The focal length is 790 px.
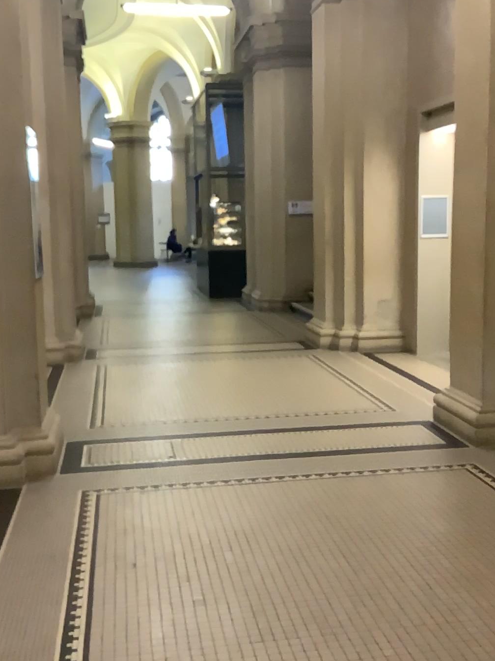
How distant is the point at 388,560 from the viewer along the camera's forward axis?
3.54 meters

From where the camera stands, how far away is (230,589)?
3.28 meters

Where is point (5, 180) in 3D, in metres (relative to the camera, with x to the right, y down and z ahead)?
(-1.41, -0.87, 4.57)

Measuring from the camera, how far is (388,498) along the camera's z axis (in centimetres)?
430

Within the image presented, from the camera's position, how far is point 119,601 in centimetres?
319

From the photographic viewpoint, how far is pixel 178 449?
5.02 metres

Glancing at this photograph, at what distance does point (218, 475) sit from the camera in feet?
15.3

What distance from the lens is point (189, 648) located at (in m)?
2.83

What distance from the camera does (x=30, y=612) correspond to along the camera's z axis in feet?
10.2

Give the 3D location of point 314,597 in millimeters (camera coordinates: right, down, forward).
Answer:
(270, 1073, 3213)

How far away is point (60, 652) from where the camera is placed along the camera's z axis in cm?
282

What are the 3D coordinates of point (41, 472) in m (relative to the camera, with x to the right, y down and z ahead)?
(-1.22, 0.84, 4.74)
